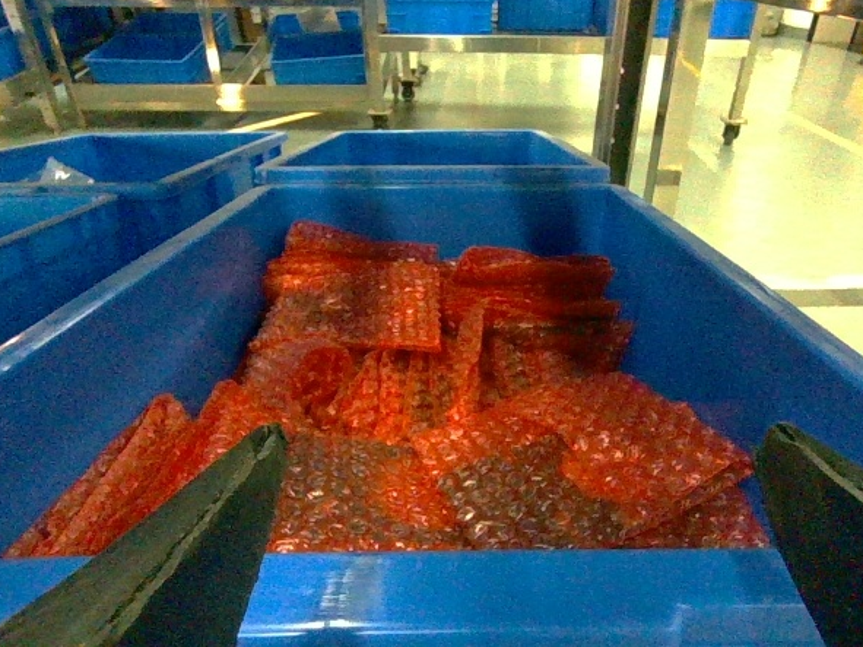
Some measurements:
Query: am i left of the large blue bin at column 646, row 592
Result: Yes
